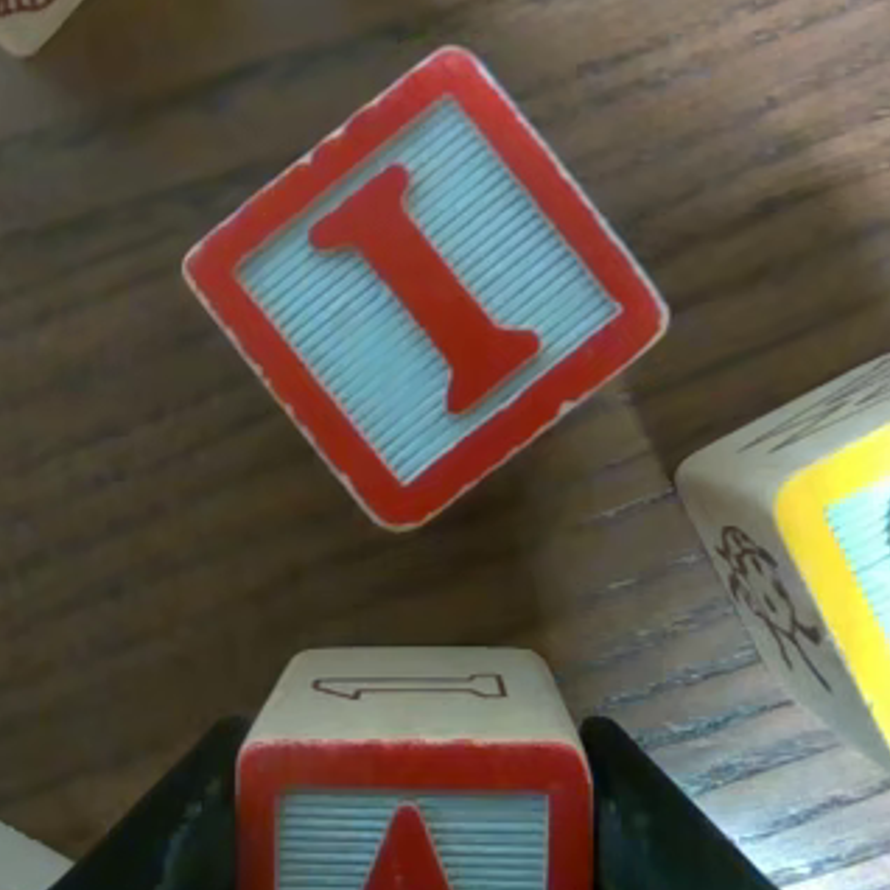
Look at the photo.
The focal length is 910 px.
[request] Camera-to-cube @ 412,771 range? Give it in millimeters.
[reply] The z-distance from the camera to the cube @ 412,771 is 75 millimeters.
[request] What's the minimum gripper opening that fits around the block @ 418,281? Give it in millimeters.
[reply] Side to side, the width of the block @ 418,281 is about 30 millimeters.
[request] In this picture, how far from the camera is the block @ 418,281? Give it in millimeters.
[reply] The range from the camera to the block @ 418,281 is 73 millimeters.
